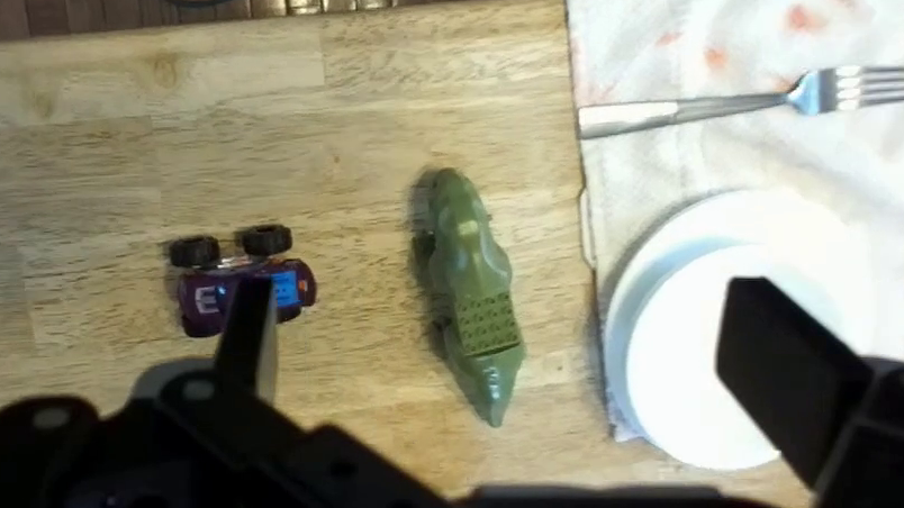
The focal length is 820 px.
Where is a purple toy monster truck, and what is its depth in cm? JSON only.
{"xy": [213, 272], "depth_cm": 44.0}
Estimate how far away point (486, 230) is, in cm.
44.1
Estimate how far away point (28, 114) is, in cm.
44.6
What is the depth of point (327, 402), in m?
0.501
